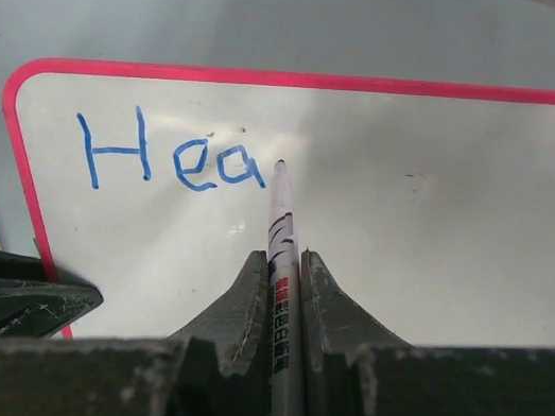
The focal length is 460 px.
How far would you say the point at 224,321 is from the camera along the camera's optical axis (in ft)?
0.289

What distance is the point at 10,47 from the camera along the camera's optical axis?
47.4 cm

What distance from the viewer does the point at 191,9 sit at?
0.495 m

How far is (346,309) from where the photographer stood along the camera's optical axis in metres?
0.094

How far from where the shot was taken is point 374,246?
0.832 ft

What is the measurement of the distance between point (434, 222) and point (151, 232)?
15.4 cm

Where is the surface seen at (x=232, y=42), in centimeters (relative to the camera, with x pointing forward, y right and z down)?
(48.0, -4.6, -17.3)

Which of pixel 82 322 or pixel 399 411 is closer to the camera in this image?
pixel 399 411

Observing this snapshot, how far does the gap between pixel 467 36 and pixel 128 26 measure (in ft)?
1.192

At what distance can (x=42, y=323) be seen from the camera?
25.3cm

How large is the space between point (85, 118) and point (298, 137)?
0.102 metres

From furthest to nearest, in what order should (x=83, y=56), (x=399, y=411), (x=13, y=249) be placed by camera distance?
(x=83, y=56), (x=13, y=249), (x=399, y=411)

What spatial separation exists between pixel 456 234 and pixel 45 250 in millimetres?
229

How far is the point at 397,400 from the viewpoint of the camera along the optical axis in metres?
0.031

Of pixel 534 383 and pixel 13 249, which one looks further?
pixel 13 249

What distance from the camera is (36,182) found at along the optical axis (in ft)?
0.773

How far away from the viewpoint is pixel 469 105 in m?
0.213

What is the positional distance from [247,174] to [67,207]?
0.098m

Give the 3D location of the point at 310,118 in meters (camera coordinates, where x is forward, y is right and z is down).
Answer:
(0.218, 0.016, -0.043)

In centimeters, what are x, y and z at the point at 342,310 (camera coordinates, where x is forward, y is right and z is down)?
(9.3, 1.3, 2.1)

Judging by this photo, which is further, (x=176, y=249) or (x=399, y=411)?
(x=176, y=249)

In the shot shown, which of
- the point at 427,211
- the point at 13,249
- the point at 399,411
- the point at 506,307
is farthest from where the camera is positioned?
the point at 13,249

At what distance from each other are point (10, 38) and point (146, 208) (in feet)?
1.181
